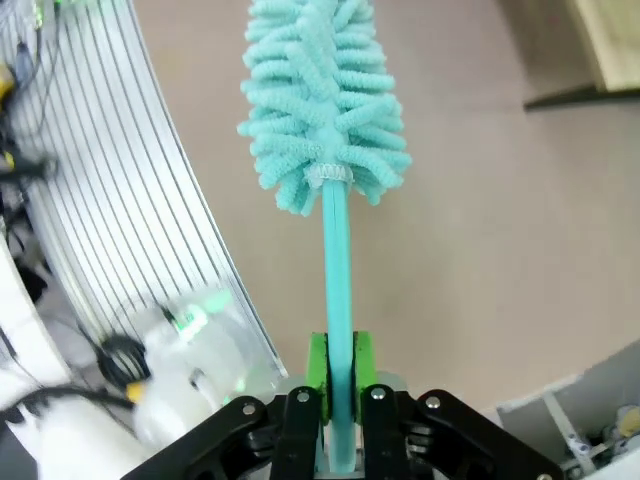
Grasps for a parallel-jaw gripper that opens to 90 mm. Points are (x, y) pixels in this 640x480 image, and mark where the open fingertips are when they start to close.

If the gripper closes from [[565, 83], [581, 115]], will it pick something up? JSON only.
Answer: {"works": true}

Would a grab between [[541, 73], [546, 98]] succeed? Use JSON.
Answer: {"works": false, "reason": "misses"}

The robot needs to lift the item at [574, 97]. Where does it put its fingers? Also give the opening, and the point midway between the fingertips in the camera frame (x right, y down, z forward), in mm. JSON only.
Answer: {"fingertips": [[575, 83], [582, 111]], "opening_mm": 35, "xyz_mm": [310, -180, 322]}

